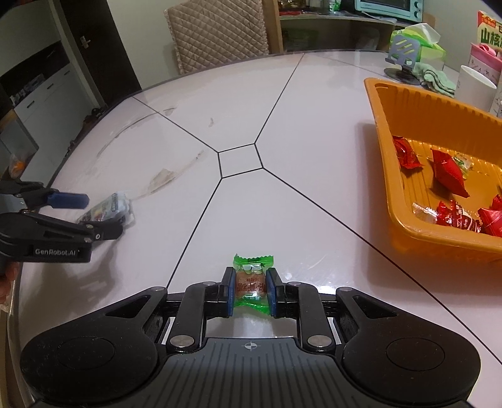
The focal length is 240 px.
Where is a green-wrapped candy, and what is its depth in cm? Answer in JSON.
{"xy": [253, 284], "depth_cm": 13.8}
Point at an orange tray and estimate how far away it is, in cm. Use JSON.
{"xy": [386, 132], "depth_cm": 15.5}
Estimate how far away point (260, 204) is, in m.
0.218
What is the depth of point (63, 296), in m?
0.190
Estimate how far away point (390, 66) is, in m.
0.395
